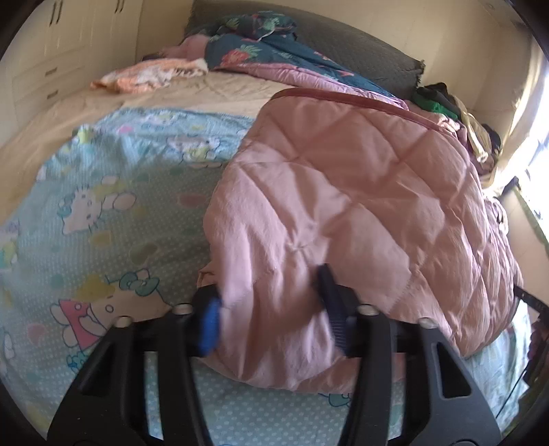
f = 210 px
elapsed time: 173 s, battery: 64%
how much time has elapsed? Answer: 173 seconds have elapsed.
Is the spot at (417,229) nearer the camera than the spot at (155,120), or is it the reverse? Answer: spot at (417,229)
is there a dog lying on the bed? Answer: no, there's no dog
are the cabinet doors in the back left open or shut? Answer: the cabinet doors are shut.
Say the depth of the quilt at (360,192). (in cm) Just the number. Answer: 15.4
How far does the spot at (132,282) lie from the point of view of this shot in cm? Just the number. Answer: 15.0
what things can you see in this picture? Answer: there's a bed with a blue cartoon-print sheet, a pink puffy quilted item, some piled-up fabrics, a grey headboard, white cabinets, a bit of curtain and dark gripper fingers.
